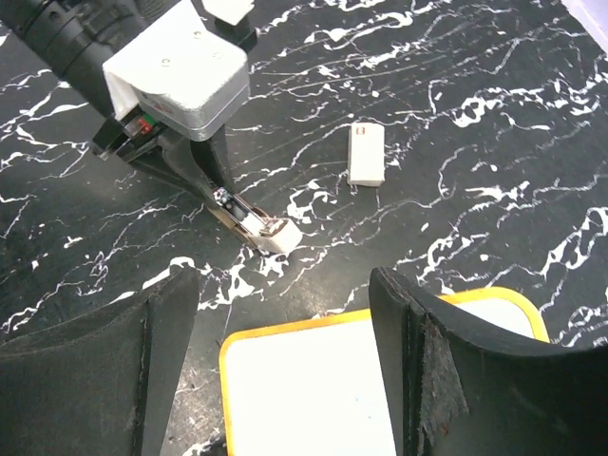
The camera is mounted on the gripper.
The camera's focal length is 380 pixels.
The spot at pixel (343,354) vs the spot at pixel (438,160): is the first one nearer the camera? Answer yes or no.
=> yes
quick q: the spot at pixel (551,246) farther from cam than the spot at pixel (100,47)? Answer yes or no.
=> yes
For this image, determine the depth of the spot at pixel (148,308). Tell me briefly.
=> The depth is 0.100 m.
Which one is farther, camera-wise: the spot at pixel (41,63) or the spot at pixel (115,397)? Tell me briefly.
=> It's the spot at pixel (41,63).
